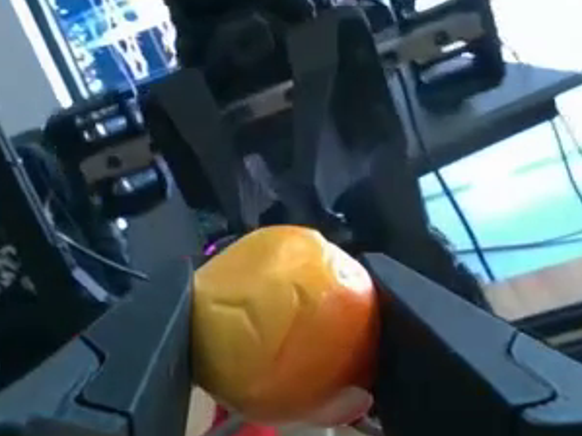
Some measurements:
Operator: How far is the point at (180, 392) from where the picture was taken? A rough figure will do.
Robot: The camera is 9 centimeters from the point at (180, 392).
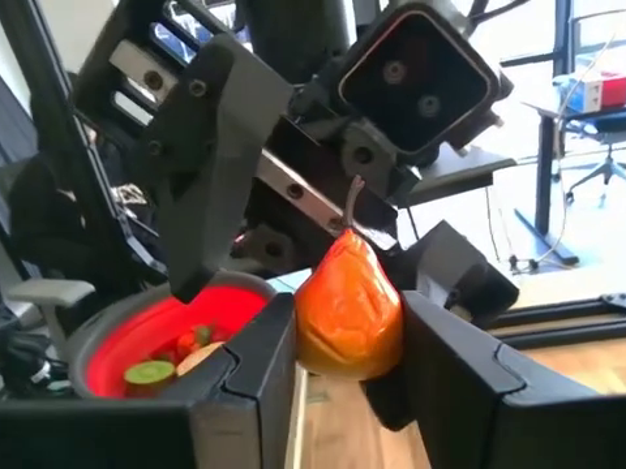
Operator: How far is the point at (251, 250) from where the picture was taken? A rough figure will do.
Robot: The camera is 18 centimeters from the point at (251, 250).
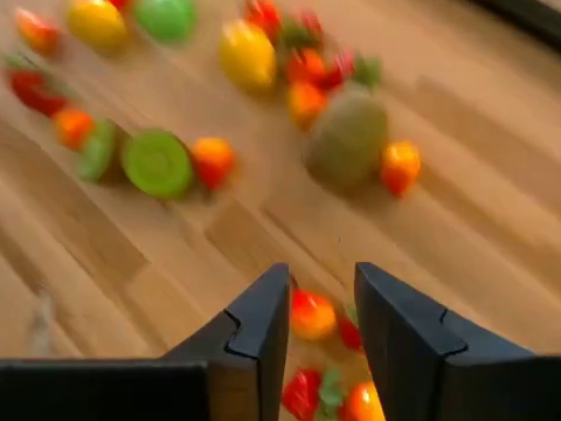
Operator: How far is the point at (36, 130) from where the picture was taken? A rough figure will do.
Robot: The camera is 34 centimeters from the point at (36, 130).
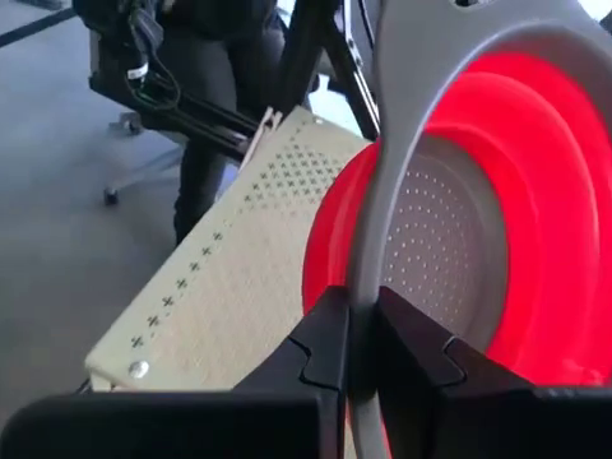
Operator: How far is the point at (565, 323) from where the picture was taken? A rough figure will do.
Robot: The camera is 19 centimeters from the point at (565, 323).
